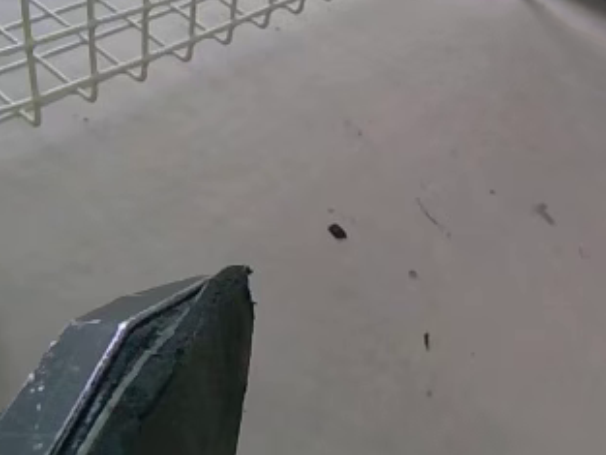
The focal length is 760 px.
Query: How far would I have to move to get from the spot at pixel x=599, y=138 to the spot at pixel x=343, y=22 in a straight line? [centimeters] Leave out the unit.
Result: 9.1
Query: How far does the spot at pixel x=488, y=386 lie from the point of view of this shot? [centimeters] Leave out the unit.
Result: 16.2
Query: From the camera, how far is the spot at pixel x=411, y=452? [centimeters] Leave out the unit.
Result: 14.7
